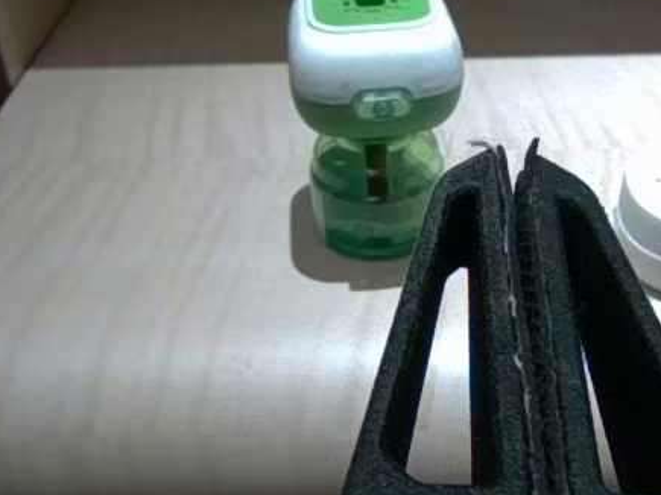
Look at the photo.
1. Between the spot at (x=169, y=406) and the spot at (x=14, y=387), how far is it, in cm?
The distance separating the spot at (x=14, y=387) and the spot at (x=169, y=406) is roughly 4.7 centimeters.
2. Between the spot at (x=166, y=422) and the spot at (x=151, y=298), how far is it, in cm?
The distance separating the spot at (x=151, y=298) and the spot at (x=166, y=422) is roughly 4.5 centimeters.
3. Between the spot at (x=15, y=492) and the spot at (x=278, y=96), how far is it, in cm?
The distance separating the spot at (x=278, y=96) and the spot at (x=15, y=492) is roughly 19.6 centimeters.
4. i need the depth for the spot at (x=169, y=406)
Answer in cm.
Relative to the camera, the spot at (x=169, y=406) sits at a depth of 30.3 centimeters.
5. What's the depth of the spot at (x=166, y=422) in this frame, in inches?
Along the camera's viewing axis, the spot at (x=166, y=422) is 11.9 inches out.
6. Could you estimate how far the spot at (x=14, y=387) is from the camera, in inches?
The camera is separated from the spot at (x=14, y=387) by 12.1 inches.
